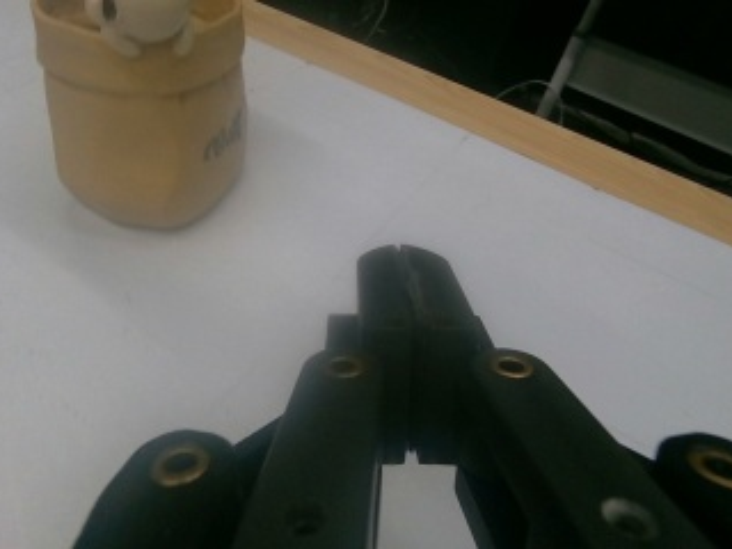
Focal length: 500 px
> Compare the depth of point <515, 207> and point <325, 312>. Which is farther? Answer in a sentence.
Checking point <515, 207> against point <325, 312>, the farther from the camera turns out to be point <515, 207>.
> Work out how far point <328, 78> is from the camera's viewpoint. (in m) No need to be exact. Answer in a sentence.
The range from the camera to point <328, 78> is 0.33 m.
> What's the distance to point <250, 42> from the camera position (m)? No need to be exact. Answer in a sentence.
Relative to the camera, point <250, 42> sits at a depth of 0.34 m.
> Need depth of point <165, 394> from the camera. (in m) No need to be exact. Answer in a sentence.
The range from the camera to point <165, 394> is 0.16 m.
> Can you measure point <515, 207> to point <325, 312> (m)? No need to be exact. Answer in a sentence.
As the crow flies, point <515, 207> to point <325, 312> is 0.13 m.
